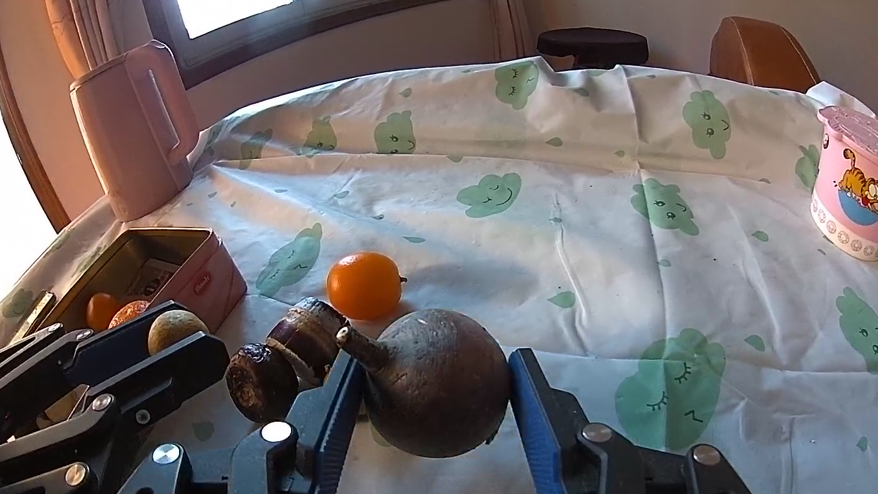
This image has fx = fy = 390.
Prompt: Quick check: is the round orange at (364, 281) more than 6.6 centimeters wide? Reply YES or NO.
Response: NO

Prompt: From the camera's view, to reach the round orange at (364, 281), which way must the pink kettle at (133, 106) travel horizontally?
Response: right

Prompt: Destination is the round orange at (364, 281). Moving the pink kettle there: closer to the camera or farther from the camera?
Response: closer

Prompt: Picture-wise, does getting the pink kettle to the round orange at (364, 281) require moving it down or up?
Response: down

